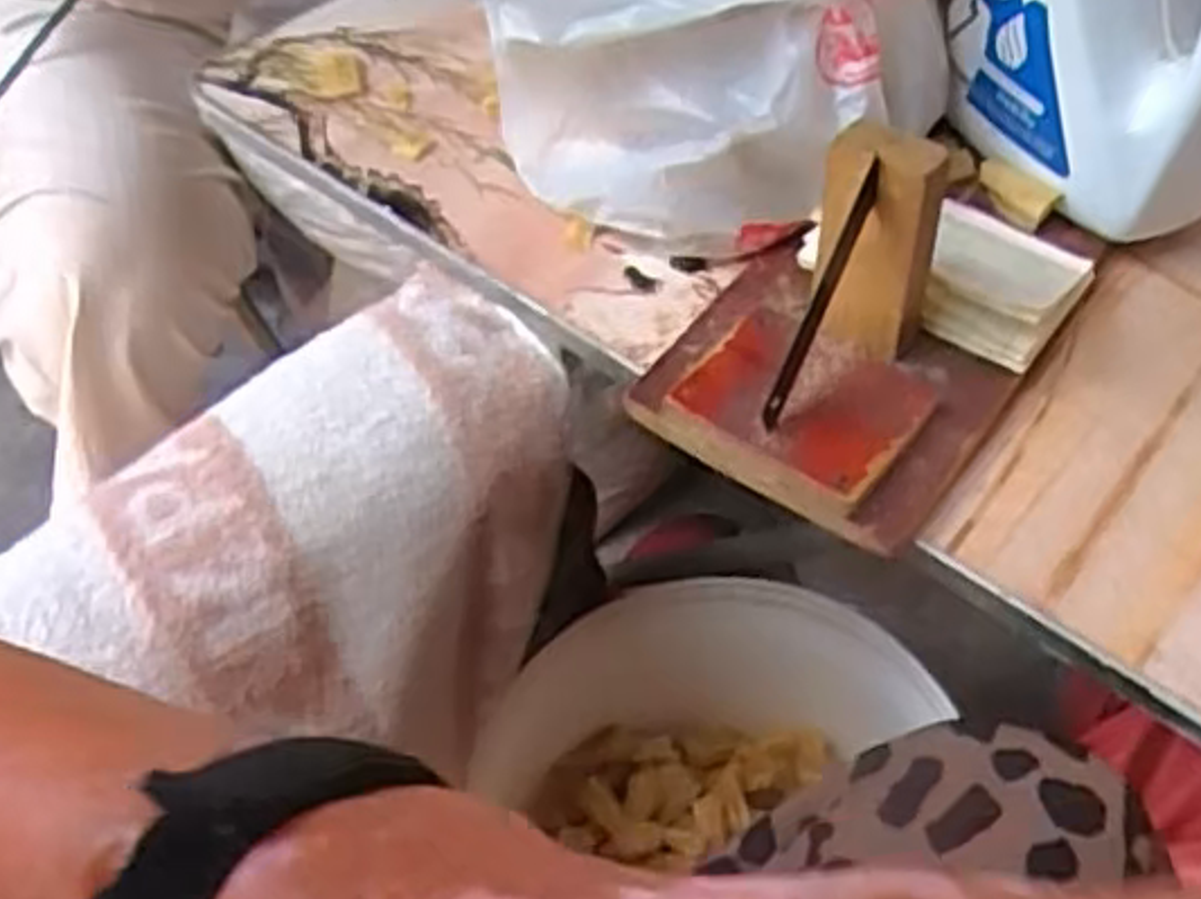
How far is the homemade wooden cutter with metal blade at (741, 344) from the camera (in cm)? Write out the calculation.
Edges: (941, 146), (683, 455)
Real size ≈ 14.4 cm
Size in pixels = √((941 − 683)² + (455 − 146)²) = 403 px
Focal length ≈ 1310 px
Depth = focal length × real size / size in pixels = 1310 × 14.4 / 403 = 46.8 cm
